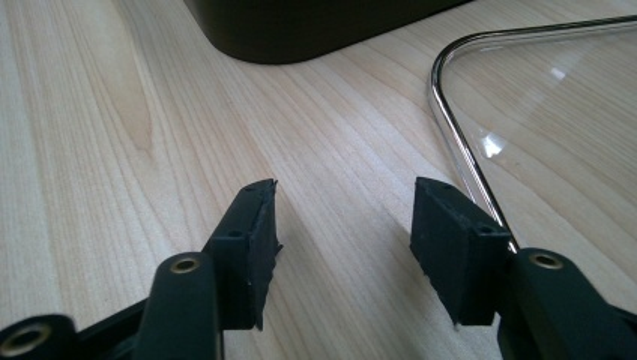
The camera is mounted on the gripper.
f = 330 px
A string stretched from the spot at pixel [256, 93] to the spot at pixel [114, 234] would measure 8 centimetres.
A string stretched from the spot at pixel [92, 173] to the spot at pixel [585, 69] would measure 22 centimetres.
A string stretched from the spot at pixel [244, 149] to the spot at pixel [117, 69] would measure 8 centimetres.
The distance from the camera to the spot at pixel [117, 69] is 15 centimetres.
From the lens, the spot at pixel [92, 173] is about 12 centimetres away.
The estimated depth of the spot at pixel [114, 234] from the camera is 11 centimetres.
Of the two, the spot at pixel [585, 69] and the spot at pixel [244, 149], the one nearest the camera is the spot at pixel [244, 149].
